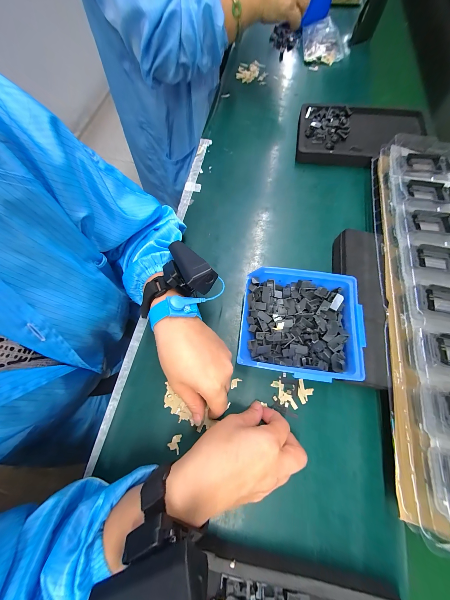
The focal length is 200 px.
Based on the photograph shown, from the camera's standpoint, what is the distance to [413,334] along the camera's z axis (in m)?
0.230

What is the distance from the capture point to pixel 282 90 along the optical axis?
1.599 feet

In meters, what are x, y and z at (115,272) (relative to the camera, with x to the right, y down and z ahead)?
(-0.161, -0.041, 0.297)

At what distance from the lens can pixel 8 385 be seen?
16.5 centimetres

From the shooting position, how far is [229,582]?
191 mm

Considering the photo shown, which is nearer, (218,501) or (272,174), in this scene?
(218,501)

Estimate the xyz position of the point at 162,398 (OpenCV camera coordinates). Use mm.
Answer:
(-83, 131, 267)

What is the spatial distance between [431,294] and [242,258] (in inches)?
9.80

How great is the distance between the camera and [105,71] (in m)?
0.483

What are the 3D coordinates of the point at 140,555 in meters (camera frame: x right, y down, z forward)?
(-0.056, 0.170, 0.134)

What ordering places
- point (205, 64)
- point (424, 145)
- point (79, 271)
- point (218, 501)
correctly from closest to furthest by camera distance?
point (218, 501)
point (79, 271)
point (424, 145)
point (205, 64)

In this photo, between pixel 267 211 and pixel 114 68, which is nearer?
pixel 267 211

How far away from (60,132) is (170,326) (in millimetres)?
200

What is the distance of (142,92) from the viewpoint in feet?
1.480

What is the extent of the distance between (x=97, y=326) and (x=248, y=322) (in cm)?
18.8

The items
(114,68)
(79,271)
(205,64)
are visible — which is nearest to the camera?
(79,271)

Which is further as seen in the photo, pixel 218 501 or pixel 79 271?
pixel 79 271

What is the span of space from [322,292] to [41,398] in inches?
12.99

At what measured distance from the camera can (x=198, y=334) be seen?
21.1cm

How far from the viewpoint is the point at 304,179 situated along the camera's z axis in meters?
0.381

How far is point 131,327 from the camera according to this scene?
0.403 m

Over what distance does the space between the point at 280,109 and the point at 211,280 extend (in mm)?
505

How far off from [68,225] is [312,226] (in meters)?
0.348
